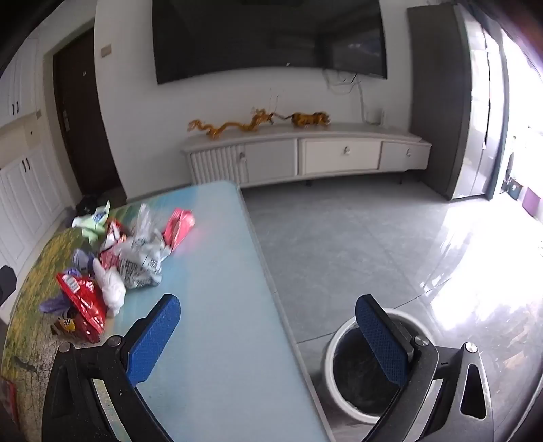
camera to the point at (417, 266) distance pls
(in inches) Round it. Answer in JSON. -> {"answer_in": 31}
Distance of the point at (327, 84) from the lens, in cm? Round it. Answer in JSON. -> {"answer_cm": 111}
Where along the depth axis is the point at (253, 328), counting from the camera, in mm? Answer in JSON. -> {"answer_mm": 204}
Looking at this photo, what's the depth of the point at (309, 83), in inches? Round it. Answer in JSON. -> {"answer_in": 43}
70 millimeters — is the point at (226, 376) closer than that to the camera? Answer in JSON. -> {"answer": false}
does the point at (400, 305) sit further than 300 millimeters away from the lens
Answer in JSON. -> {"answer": true}
